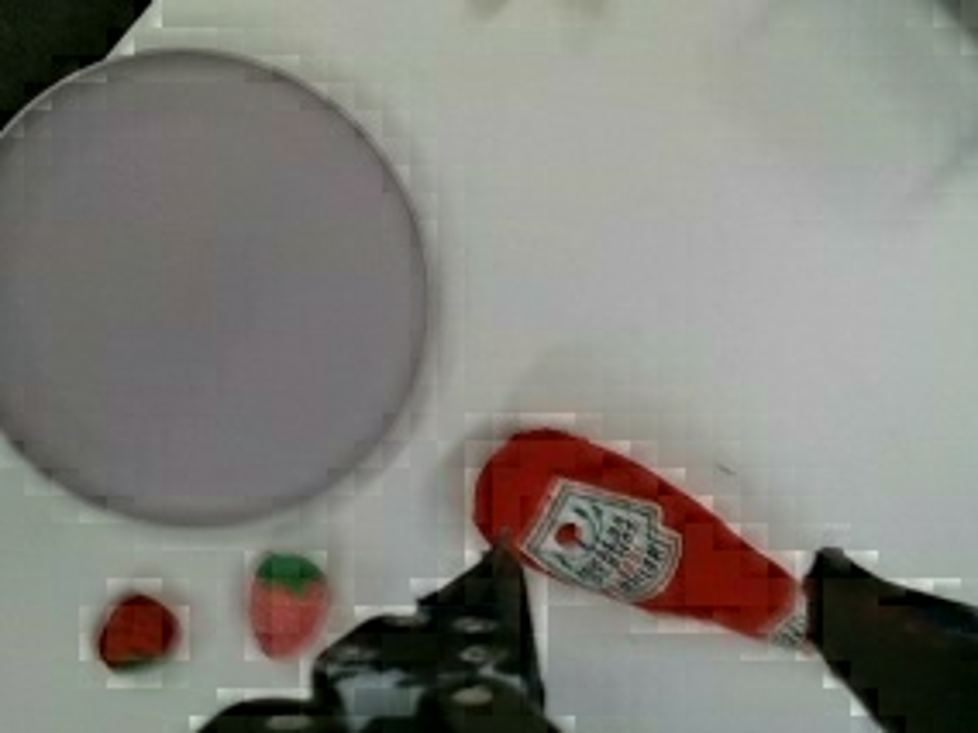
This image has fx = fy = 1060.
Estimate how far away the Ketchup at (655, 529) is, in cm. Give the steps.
Real size ~ 6.8 cm
Edge pixels: (620, 600), (677, 486)
Size in pixels = sqrt((677 - 620)**2 + (600 - 486)**2) = 127 px
Distance from the camera = focal length * real size / size in pixels = 1060 * 6.8 / 127 = 56.8 cm
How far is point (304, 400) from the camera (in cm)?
58.0
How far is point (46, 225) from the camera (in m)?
0.557
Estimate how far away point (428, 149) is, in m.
0.589
